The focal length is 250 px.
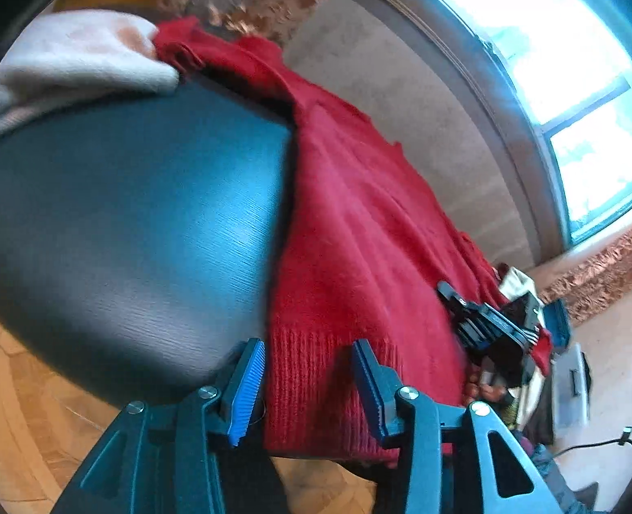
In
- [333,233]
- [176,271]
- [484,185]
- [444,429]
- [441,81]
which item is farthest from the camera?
[484,185]

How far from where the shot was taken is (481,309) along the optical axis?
9.97 inches

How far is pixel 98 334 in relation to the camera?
0.248 feet

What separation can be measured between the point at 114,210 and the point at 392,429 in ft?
0.528

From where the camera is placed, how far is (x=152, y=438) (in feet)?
0.163

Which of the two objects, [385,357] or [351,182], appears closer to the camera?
[385,357]

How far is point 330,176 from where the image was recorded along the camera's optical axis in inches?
8.17

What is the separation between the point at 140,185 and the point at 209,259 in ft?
0.212

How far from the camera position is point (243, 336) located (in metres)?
0.122

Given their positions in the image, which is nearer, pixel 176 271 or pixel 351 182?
pixel 176 271

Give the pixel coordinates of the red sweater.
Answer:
(366,254)

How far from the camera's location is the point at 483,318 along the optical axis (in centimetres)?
24.8

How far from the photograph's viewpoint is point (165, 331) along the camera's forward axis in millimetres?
98

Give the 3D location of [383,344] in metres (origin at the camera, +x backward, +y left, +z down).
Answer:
(-0.128, -0.037, 0.047)

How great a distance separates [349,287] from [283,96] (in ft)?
0.812

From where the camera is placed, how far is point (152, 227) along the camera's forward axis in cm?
11.6

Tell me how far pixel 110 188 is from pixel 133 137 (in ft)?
0.165

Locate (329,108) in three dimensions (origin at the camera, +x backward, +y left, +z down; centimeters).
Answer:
(-33.8, -2.2, -22.9)
